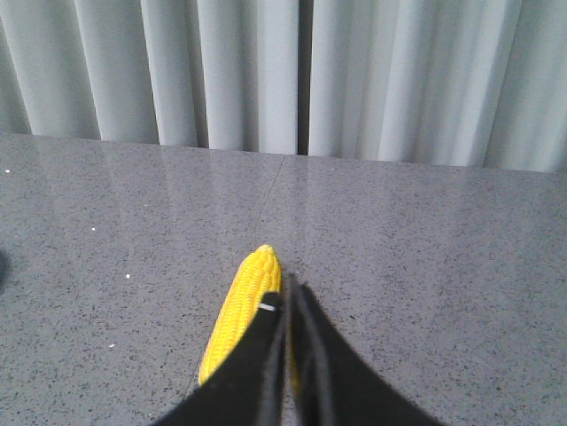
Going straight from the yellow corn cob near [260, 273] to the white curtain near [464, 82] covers 452 mm.
